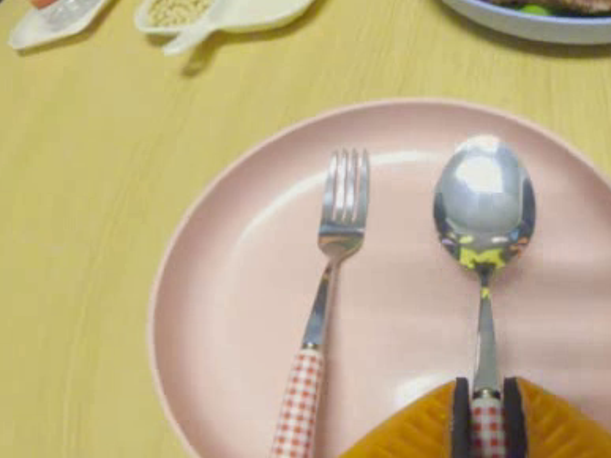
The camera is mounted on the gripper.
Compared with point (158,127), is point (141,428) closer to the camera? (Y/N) Y
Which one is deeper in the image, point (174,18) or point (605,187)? point (174,18)
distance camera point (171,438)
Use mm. 211mm
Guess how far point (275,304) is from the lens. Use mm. 218mm
